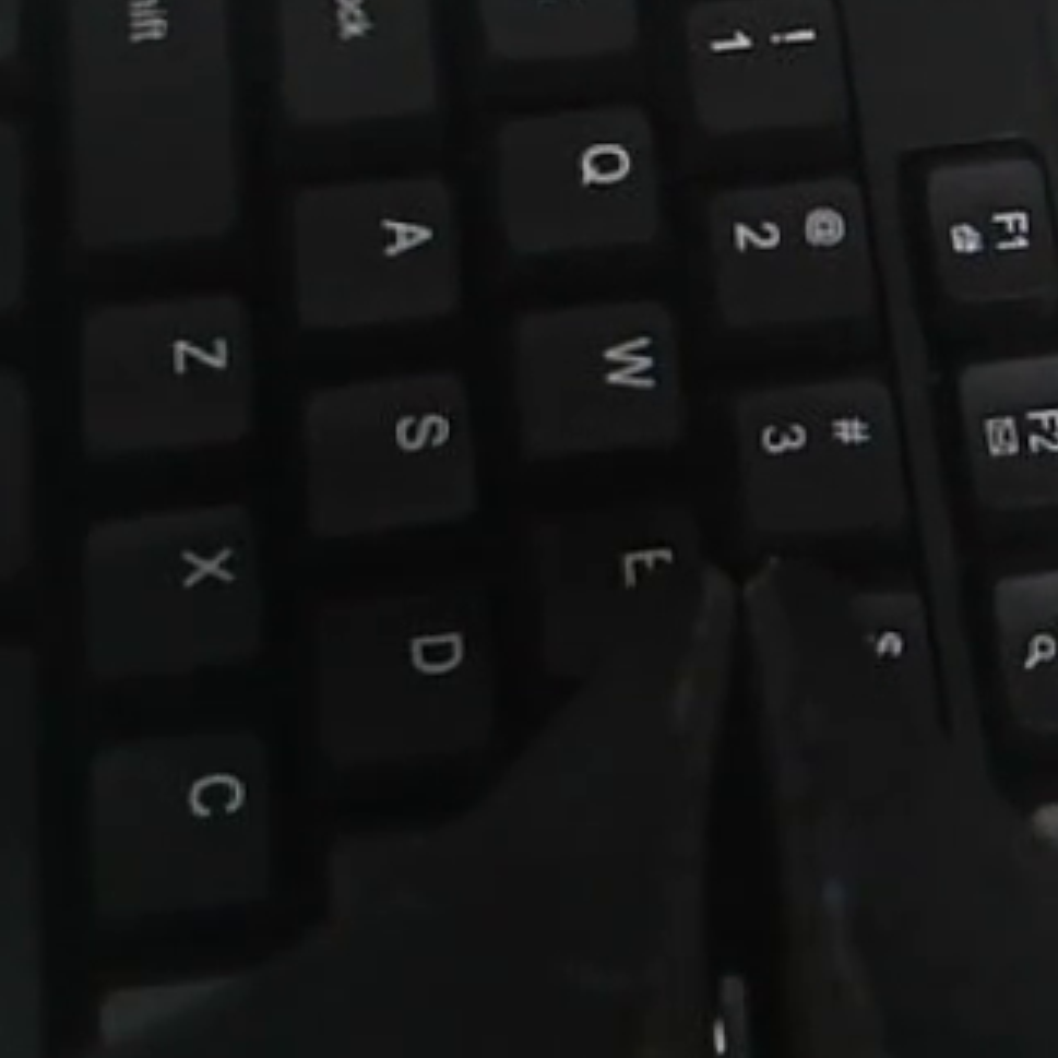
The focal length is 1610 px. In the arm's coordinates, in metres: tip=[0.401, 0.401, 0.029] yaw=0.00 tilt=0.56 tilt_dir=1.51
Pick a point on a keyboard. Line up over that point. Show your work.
Keyboard: at (276, 263)
Spot straight below the gripper: (720, 752)
Gap right in the image ≈ -0.040 m
Gap up in the image ≈ 0.043 m
Image right, in the arm's axes = (cos(yaw), sin(yaw)) = (cos(0.00), sin(0.00)) = (1.000, 0.000)
Image up, in the arm's axes = (-sin(yaw), cos(yaw)) = (0.000, 1.000)
Move = gap right × image right + gap up × image up = -0.040 × (1.000, 0.000) + 0.043 × (0.000, 1.000) = (-0.040, 0.043) m
Target = tip + move = (0.401, 0.401) + (-0.040, 0.043) = (0.361, 0.444) m
Distance to move = √((-0.040)² + 0.043²) = 0.059 m
Already lined up (within 0.02 m)? 0.059 ≥ 0.02, so no
